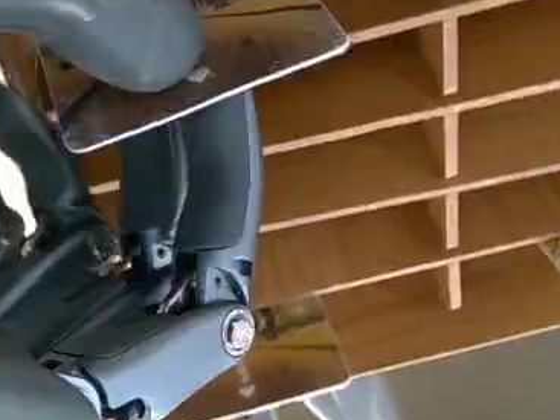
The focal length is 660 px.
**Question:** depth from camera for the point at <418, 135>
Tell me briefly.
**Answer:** Relative to the camera, the point at <418, 135> sits at a depth of 0.199 meters.

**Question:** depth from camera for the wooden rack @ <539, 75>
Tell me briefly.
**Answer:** Relative to the camera, the wooden rack @ <539, 75> sits at a depth of 0.176 meters.

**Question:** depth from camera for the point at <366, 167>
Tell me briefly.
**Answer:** Relative to the camera, the point at <366, 167> sits at a depth of 0.197 meters.

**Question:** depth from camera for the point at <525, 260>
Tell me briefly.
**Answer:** Relative to the camera, the point at <525, 260> sits at a depth of 0.231 meters.

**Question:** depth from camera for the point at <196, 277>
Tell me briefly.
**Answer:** Relative to the camera, the point at <196, 277> sits at a depth of 0.136 meters.

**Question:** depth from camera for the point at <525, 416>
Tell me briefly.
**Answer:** Relative to the camera, the point at <525, 416> sits at a depth of 0.352 meters.

